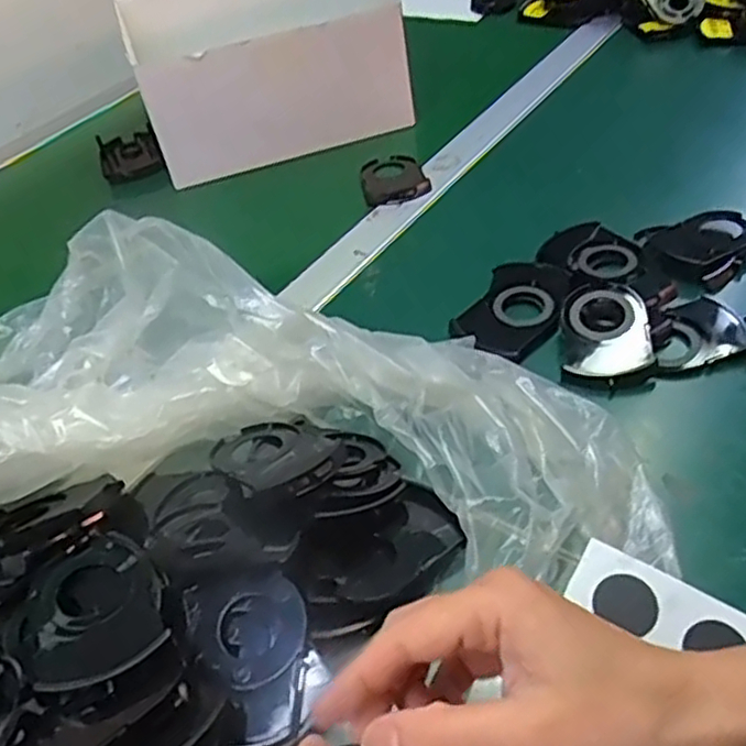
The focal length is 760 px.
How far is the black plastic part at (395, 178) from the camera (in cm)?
68.6
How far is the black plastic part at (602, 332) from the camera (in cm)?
50.4
